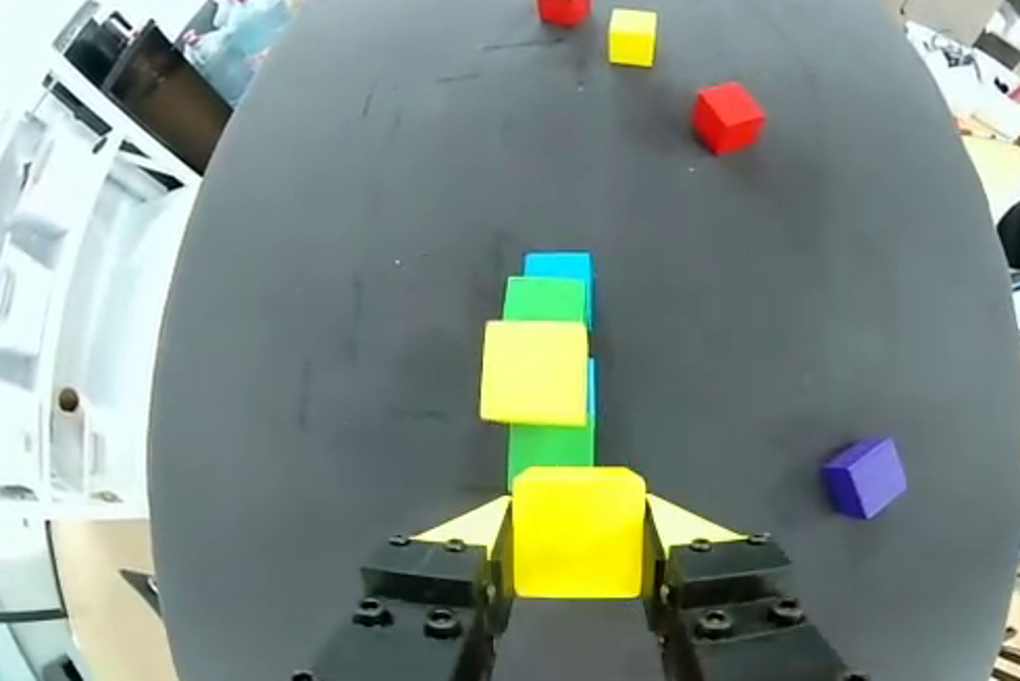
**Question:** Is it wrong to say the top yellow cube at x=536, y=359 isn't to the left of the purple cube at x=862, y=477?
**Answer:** Yes

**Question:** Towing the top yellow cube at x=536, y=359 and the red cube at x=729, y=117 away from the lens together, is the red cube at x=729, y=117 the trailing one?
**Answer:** No

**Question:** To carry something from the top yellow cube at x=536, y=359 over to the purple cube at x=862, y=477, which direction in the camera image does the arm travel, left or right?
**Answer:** Right

